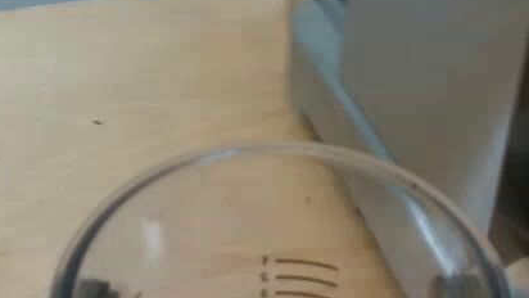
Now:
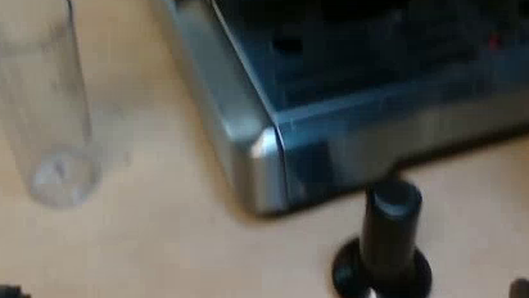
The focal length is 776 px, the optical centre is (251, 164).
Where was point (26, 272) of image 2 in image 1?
out of view
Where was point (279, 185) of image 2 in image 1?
out of view
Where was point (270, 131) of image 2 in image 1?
out of view
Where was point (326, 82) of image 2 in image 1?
out of view
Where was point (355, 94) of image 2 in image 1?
out of view
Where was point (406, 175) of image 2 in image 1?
out of view
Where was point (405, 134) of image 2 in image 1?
out of view
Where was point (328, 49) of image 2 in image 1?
out of view
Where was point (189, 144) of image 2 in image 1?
out of view
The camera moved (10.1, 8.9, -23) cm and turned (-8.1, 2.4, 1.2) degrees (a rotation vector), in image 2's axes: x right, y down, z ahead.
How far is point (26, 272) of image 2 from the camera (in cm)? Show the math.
Match in image 1: out of view, so can't triangulate
Depth ~ 40.1 cm
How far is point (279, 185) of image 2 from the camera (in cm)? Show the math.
Match in image 1: out of view, so can't triangulate
Depth ~ 39.7 cm
